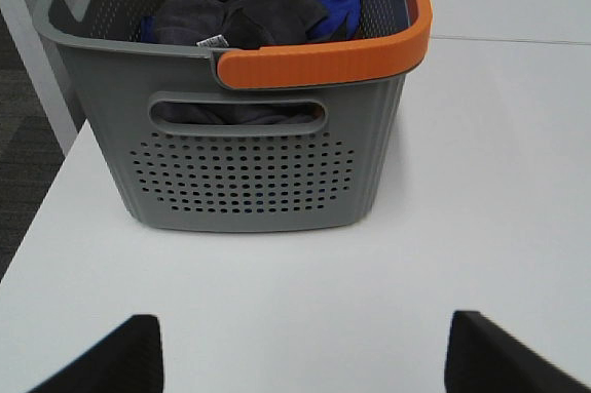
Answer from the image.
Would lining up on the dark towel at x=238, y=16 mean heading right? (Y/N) N
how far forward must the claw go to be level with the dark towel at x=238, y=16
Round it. Around 43 centimetres to go.
